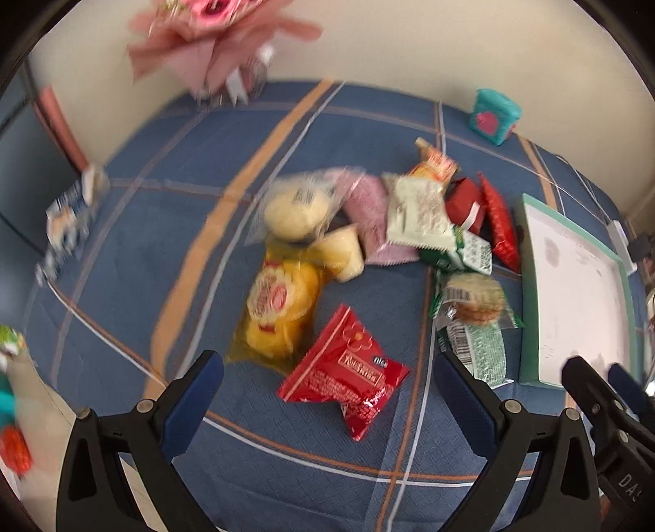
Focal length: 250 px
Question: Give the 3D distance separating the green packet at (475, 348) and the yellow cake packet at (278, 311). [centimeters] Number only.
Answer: 15.3

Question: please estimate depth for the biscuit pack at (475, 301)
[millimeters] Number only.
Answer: 168

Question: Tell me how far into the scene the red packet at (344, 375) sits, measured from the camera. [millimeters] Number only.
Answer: 144

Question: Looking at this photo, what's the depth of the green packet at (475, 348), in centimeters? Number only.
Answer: 16.9

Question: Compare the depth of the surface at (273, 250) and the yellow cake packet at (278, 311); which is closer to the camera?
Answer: yellow cake packet at (278, 311)

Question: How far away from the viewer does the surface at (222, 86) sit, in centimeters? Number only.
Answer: 33.3

